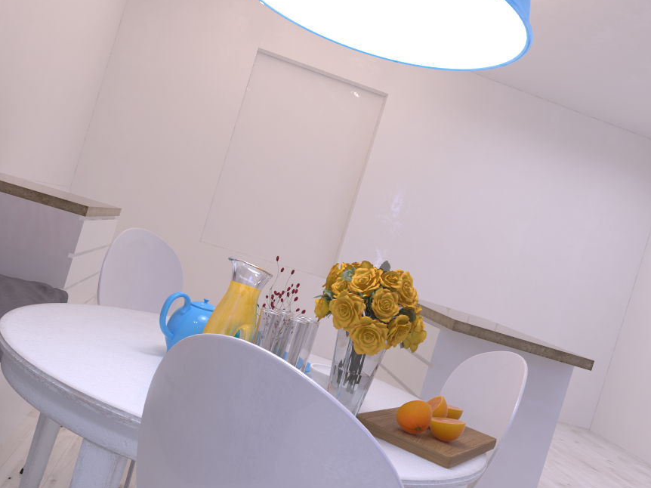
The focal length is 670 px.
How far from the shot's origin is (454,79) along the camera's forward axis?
245 inches

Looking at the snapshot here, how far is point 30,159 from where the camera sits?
435cm

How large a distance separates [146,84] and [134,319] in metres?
4.36

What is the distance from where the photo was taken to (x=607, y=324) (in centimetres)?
658

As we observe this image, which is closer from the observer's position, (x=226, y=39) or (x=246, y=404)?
(x=246, y=404)

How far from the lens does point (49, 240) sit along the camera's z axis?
2847mm

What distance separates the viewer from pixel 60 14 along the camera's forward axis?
4064 millimetres

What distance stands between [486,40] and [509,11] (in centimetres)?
8

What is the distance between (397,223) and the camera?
6188 mm

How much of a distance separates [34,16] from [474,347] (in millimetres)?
2865

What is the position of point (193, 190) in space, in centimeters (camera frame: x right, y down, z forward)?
(-115, -46, 588)

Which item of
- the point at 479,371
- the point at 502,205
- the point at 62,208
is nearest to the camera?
the point at 479,371

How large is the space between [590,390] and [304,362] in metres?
5.98

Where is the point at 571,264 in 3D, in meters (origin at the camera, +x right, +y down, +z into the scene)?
(2.40, 0.20, 6.49)

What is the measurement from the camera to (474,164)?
629 cm

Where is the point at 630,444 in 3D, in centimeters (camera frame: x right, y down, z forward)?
(276, 182, 599)

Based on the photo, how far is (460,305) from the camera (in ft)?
20.8

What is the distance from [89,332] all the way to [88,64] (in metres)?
4.09

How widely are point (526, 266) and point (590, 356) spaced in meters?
1.14

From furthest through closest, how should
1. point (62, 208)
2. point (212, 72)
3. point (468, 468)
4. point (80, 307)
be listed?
point (212, 72), point (62, 208), point (80, 307), point (468, 468)

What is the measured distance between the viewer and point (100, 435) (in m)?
1.09

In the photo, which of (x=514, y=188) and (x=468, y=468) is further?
(x=514, y=188)

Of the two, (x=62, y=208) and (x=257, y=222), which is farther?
(x=257, y=222)
